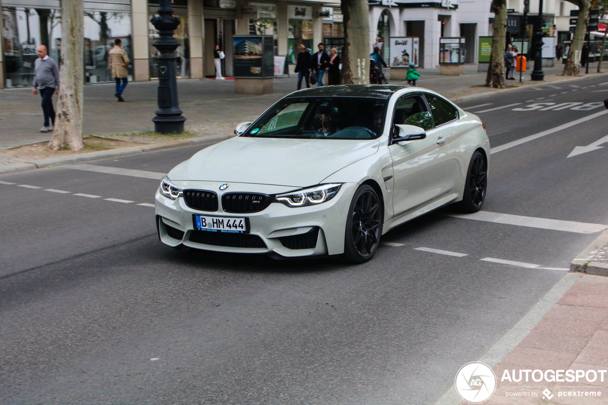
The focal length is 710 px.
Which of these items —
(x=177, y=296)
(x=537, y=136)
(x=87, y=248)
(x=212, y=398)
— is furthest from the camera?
(x=537, y=136)

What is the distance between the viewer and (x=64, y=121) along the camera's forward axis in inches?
527

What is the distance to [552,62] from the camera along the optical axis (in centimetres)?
5519

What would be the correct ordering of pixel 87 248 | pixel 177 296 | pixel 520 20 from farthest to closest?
pixel 520 20 > pixel 87 248 > pixel 177 296

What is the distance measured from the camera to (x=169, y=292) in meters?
5.40

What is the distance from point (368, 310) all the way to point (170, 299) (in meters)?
1.46

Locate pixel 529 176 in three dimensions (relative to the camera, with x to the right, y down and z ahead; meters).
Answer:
(3.42, -0.39, 10.70)

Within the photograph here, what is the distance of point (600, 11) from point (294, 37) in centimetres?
2517

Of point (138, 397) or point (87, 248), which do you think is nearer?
point (138, 397)

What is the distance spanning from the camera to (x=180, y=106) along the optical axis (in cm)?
2159

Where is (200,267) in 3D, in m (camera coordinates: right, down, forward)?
(-0.88, 0.56, 6.04)

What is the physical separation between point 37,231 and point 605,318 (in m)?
5.64

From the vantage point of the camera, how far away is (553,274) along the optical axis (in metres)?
5.84

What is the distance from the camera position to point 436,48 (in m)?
52.9

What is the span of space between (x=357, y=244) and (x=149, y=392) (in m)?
2.70

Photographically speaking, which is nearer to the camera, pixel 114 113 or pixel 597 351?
pixel 597 351

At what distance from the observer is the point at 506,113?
2100 cm

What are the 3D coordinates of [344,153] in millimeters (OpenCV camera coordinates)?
(356, -426, 6160)

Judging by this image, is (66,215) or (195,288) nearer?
(195,288)

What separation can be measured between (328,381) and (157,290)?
2.05 m

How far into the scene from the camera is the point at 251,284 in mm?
5578

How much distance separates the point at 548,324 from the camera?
461 centimetres

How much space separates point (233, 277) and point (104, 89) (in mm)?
23051
